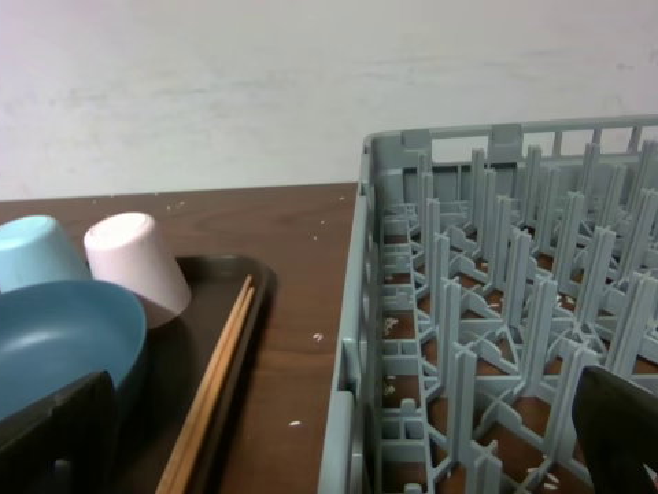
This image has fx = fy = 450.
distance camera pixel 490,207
about 43.7 centimeters
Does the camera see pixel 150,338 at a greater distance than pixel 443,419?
yes
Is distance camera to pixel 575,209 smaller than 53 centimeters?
yes
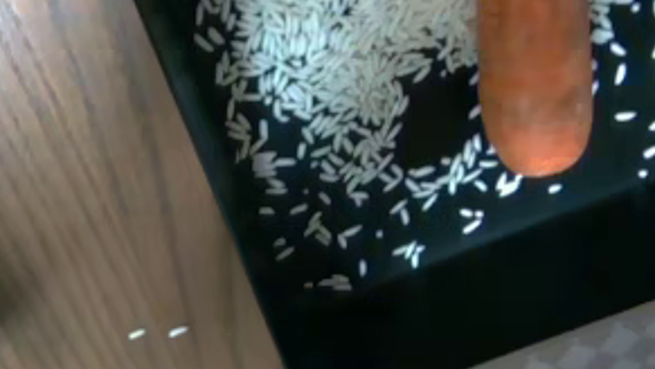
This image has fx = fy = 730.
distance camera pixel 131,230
about 22.6 centimeters
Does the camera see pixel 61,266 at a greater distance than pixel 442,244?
no
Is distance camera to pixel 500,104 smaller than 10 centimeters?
no
